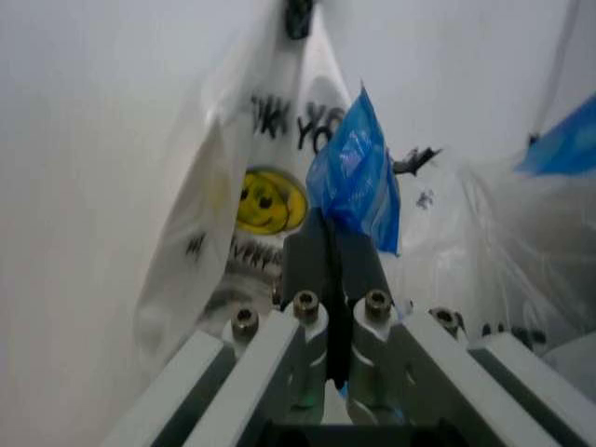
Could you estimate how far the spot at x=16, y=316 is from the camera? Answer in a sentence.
Measured from the camera, the spot at x=16, y=316 is 32.8 cm away.

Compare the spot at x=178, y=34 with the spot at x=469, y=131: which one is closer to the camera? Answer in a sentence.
For the spot at x=178, y=34 versus the spot at x=469, y=131, closer to the camera is the spot at x=178, y=34.

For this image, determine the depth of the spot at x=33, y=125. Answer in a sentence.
The distance between the lens and the spot at x=33, y=125 is 30.1 cm.

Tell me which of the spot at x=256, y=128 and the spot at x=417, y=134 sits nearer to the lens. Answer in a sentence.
In the depth comparison of the spot at x=256, y=128 and the spot at x=417, y=134, the closer one is the spot at x=256, y=128.

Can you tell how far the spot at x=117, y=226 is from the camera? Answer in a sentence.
The camera is separated from the spot at x=117, y=226 by 35.0 cm.

